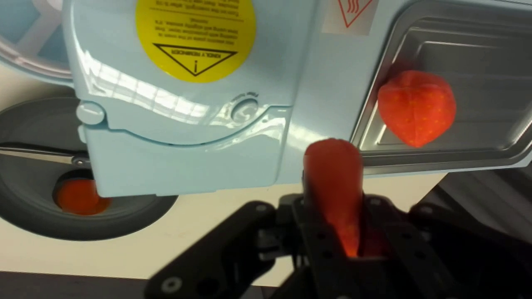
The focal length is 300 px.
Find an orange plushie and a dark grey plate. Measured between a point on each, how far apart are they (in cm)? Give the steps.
Orange plushie: pixel (416, 98), depth ≈ 20.8 cm
Dark grey plate: pixel (39, 123), depth ≈ 37.9 cm
Offset across the image ≈ 38.4 cm
Depth offset = 37.9 − 20.8 = 17.1 cm
Distance = √(offset across the image² + depth offset²) = √(38.4² + 17.1²) = 42.0 cm
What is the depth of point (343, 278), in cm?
7.7
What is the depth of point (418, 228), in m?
0.116
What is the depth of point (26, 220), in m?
0.441
